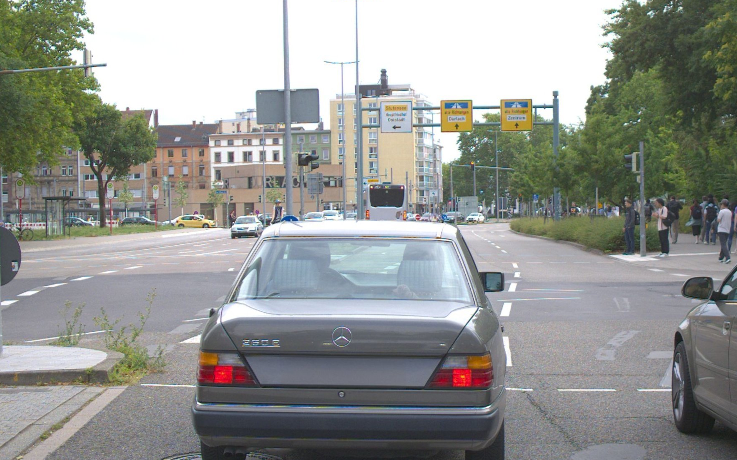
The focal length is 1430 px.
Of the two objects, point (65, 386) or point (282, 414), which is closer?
point (282, 414)

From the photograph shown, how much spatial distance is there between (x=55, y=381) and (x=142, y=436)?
279cm

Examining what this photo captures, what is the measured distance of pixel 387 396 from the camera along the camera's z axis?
6810 millimetres

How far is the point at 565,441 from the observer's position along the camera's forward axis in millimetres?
9530

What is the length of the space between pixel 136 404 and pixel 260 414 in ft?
14.4

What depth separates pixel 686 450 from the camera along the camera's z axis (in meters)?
9.30

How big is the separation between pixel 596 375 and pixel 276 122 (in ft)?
89.8

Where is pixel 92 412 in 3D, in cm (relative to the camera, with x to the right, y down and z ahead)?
(-204, 134, 1057)

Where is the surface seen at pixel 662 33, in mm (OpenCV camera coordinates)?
(13144, -8726, 63679)

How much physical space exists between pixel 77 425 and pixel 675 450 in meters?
4.06

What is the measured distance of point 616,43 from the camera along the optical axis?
222ft

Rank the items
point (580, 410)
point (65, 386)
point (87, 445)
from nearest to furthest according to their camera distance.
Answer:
point (87, 445) < point (580, 410) < point (65, 386)

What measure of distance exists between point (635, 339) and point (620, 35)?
51.5 m

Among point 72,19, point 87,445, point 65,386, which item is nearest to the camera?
point 87,445

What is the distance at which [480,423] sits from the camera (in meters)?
6.74

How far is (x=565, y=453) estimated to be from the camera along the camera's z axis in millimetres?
9009

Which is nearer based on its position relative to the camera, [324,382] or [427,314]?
[324,382]

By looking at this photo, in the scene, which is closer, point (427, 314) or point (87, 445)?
point (427, 314)

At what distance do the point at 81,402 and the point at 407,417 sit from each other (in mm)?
4746

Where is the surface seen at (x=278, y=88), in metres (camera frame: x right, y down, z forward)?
(-2.50, -3.89, 39.58)

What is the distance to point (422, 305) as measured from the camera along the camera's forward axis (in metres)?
7.62

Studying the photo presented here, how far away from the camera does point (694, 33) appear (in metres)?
63.2

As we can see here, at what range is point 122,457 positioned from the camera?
28.6ft
